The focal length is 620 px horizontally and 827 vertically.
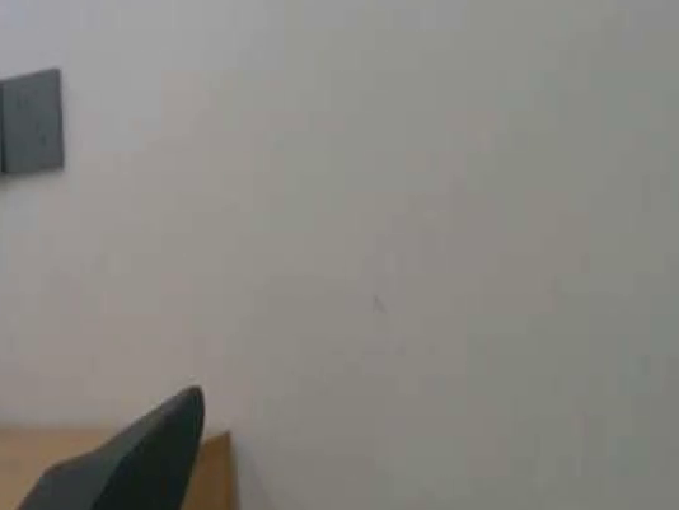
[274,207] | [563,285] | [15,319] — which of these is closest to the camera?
[563,285]

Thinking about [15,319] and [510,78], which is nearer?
[510,78]

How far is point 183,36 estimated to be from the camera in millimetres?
731

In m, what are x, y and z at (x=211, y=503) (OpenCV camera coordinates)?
(-0.131, 0.194, 0.645)

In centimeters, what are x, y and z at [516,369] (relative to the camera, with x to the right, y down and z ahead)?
(17.3, 8.3, 58.5)

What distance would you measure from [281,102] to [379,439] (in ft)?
0.946

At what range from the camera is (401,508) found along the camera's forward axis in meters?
0.625

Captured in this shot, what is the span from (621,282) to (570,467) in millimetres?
140

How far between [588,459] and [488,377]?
0.365 ft

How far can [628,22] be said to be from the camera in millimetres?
557

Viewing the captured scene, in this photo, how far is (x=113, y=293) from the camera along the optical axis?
0.760 metres

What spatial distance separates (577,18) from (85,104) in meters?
0.559

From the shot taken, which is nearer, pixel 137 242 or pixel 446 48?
pixel 446 48

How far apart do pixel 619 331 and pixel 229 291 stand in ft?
1.350

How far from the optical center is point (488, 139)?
602 millimetres

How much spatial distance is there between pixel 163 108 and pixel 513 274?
41.8 centimetres

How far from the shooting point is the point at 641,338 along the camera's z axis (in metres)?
0.544

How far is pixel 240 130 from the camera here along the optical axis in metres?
0.702

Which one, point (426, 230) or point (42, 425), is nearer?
point (426, 230)

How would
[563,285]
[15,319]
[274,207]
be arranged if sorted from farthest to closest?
[15,319] → [274,207] → [563,285]

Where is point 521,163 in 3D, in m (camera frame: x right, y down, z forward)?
(0.177, -0.066, 0.589)

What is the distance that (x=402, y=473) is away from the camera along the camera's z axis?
0.625m

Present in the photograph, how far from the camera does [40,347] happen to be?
0.799m
